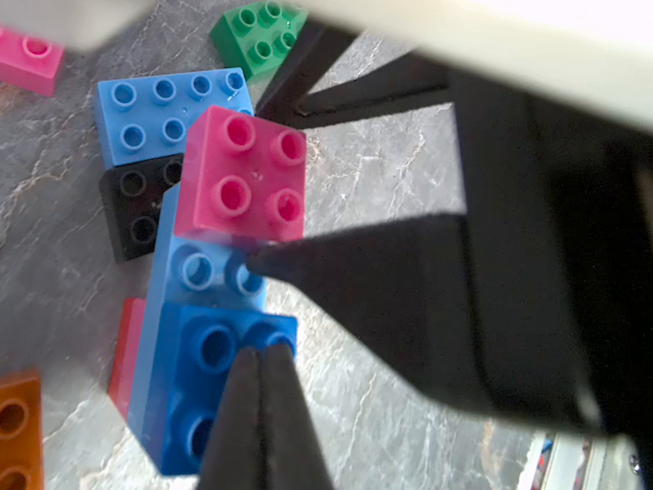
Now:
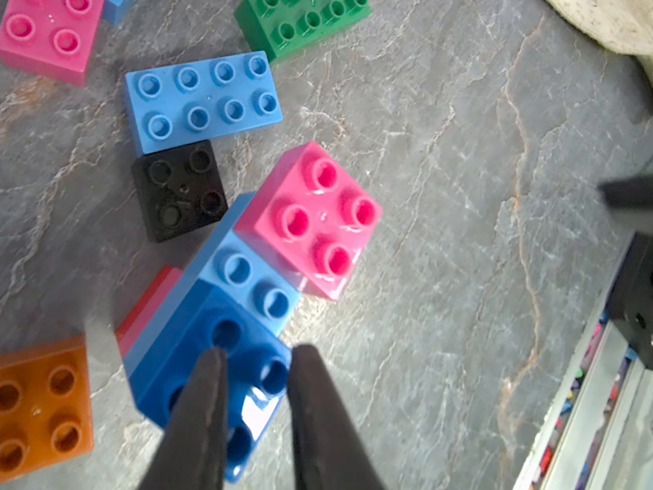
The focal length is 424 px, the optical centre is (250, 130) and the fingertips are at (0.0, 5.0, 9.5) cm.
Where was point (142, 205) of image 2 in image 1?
[109, 223]
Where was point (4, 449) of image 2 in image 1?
out of view
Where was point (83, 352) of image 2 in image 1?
[36, 386]
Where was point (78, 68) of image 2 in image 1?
[47, 74]
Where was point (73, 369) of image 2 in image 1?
[25, 403]
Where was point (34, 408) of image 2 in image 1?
out of view
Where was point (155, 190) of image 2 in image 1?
[125, 204]
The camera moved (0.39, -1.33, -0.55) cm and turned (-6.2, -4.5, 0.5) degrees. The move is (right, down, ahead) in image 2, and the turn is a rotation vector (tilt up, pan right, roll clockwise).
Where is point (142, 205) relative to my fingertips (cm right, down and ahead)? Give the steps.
Same point in image 1: (109, 223)
Lens distortion: small
With the camera's turn undone = (109, 223) rotated by (6.2, 4.5, -0.5) degrees = (148, 175)
Disparity in y = 175 - 205 = -30 px
Pixels from centre = 175 - 130 = 45 px
Depth = (focal length * move down - pixels from centre * move ahead) / disparity = (424 * (-1.33) - 45 * (-0.55)) / (-30) = (-563.92 - (-24.75)) / (-30) = -539.17 / (-30) = 18.0 cm
Right of the camera ~ -4.6 cm
Down from the camera ~ 3.0 cm
From the fingertips = (right, down, depth) - fingertips = (-4.6, 3.0, 18.0) - (0.0, 5.0, 9.5) = (-4.6, -2.0, 8.5) cm
Is that point where the fingertips would close? no
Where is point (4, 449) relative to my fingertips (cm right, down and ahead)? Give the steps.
Same point in image 1: out of view, so can't triangulate
Depth by eye ~ 13.3 cm
Right of the camera ~ -7.8 cm
Down from the camera ~ 9.4 cm
From the fingertips = (right, down, depth) - fingertips = (-7.8, 9.4, 13.3) - (0.0, 5.0, 9.5) = (-7.8, 4.4, 3.8) cm
Is that point where the fingertips would close? no
